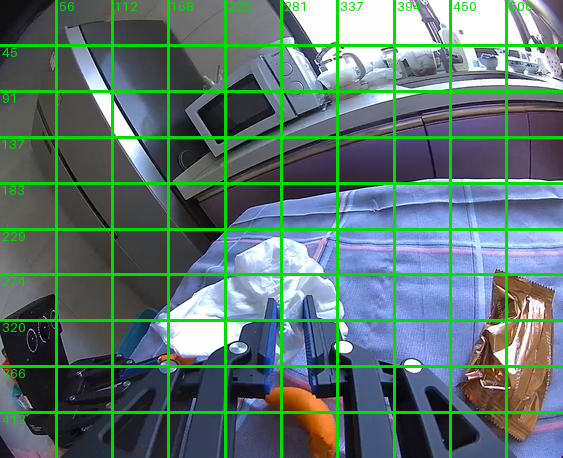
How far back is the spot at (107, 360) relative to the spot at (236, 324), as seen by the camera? About 1.2 in
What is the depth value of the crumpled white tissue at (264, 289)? About 4.8 in
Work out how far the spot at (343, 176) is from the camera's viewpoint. About 21.9 in
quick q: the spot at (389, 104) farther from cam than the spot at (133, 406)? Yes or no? Yes
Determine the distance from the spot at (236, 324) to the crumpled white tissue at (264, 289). About 1.0 in
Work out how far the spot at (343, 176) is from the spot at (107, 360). About 23.0 in
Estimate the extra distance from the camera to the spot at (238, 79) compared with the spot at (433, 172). About 6.6 in
